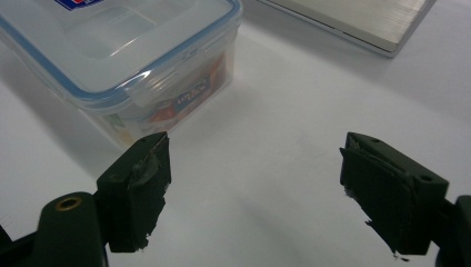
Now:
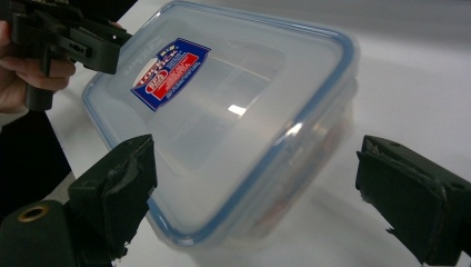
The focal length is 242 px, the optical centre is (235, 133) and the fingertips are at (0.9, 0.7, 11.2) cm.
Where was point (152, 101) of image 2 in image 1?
[68, 3]
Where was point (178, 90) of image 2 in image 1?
[95, 2]
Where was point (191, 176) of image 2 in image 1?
[98, 61]
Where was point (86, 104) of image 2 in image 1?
out of view
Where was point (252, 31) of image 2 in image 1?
out of view
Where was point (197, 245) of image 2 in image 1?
[95, 101]
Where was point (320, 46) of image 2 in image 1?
[218, 1]
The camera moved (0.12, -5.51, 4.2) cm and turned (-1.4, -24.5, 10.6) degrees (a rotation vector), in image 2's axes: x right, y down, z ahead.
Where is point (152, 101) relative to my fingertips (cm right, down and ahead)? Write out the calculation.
Match in image 1: (68, 3)
Lens distortion: small
With the camera's turn undone = (68, 3) rotated by (1.4, 24.5, -10.6) degrees = (174, 38)
Parallax in y = 38 - 101 = -63 px
Pixels from centre = 38 - 133 = -95 px
Depth = (focal length × move down - pixels from centre × move ahead) / parallax = (242 × (-5.51) - (-95) × 4.2) / (-63) = (-1333.42 - (-399)) / (-63) = -934.42 / (-63) = 14.8 cm
Right of the camera = (x - centre x) × depth / focal length = (152 - 235) × 14.8 / 242 = -5.1 cm
Down from the camera = (y - centre y) × depth / focal length = (101 - 133) × 14.8 / 242 = -2.0 cm
Offset = (right, down, depth) - fingertips = (-5.1, -2.0, 14.8) - (0.9, 0.7, 11.2) = (-6.0, -2.7, 3.6) cm
Between the fingers? no
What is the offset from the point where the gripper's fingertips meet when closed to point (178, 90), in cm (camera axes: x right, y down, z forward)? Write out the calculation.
Match in image 1: (95, 2)
Lens distortion: small
With the camera's turn undone = (95, 2) rotated by (1.4, 24.5, -10.6) degrees = (192, 30)
Parallax in y = 30 - 90 = -60 px
Pixels from centre = 30 - 133 = -103 px
Depth = (focal length × move down - pixels from centre × move ahead) / parallax = (242 × (-5.51) - (-103) × 4.2) / (-60) = (-1333.42 - (-432.6)) / (-60) = -900.82 / (-60) = 15.0 cm
Right of the camera = (x - centre x) × depth / focal length = (178 - 235) × 15.0 / 242 = -3.5 cm
Down from the camera = (y - centre y) × depth / focal length = (90 - 133) × 15.0 / 242 = -2.7 cm
Offset = (right, down, depth) - fingertips = (-3.5, -2.7, 15.0) - (0.9, 0.7, 11.2) = (-4.4, -3.4, 3.8) cm
Between the fingers? no
